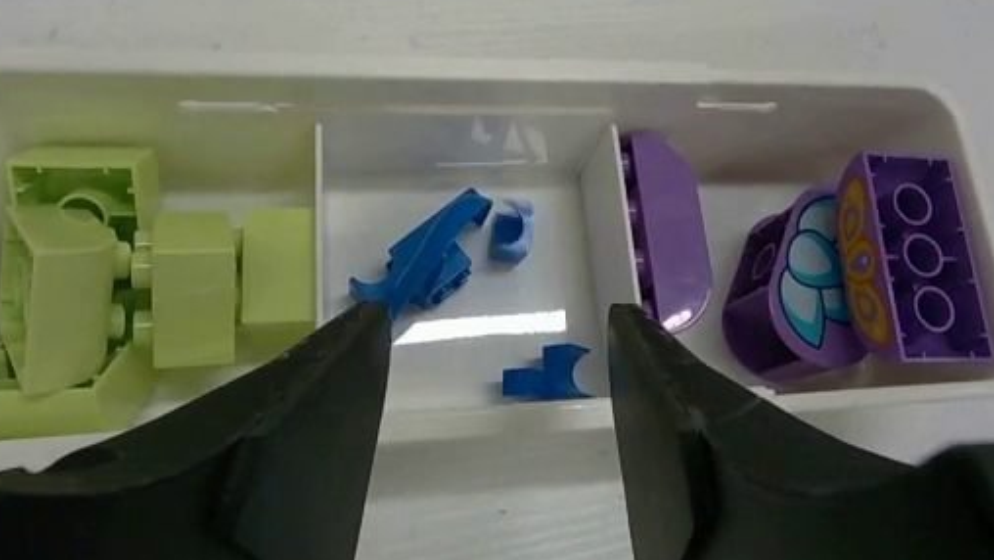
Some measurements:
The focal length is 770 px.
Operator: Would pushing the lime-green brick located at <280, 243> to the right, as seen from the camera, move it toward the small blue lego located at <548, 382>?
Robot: yes
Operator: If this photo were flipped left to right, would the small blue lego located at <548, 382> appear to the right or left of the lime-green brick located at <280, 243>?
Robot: left
